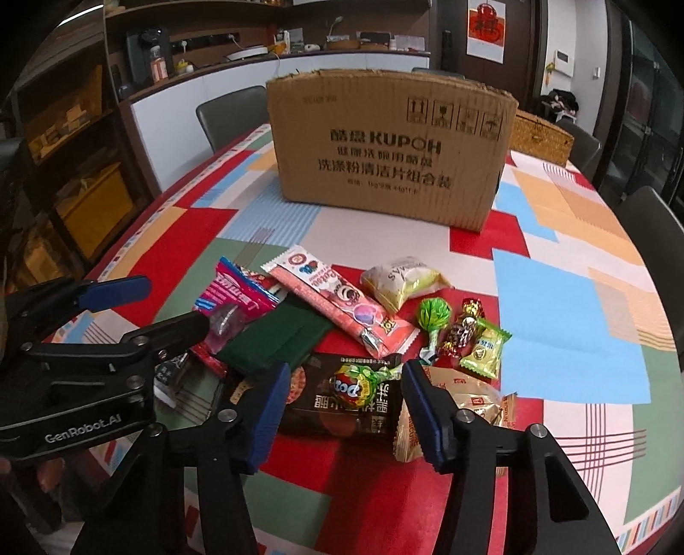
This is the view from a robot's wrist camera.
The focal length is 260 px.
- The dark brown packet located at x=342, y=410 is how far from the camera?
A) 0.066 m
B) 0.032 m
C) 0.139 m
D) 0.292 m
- C
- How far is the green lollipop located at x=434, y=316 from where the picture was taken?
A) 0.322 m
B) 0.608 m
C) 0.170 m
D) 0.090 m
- C
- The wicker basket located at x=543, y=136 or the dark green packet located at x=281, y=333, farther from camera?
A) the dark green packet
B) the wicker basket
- B
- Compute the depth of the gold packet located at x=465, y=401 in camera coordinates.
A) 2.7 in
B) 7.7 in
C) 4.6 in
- C
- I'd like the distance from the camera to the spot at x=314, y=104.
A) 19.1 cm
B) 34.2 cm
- A
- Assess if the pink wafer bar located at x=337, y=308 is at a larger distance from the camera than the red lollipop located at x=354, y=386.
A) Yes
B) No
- A
